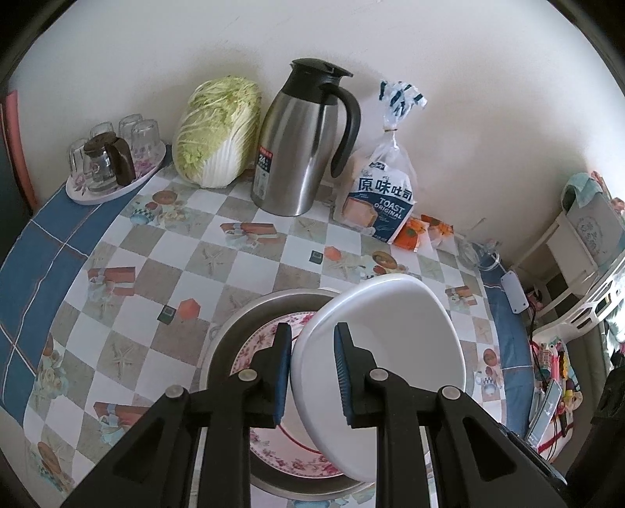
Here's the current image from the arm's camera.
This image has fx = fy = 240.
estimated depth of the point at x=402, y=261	443 millimeters
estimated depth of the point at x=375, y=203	394 millimeters
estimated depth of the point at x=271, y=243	381 millimeters
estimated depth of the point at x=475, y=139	382 millimeters
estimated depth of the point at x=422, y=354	141 millimeters
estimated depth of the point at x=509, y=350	386 millimeters
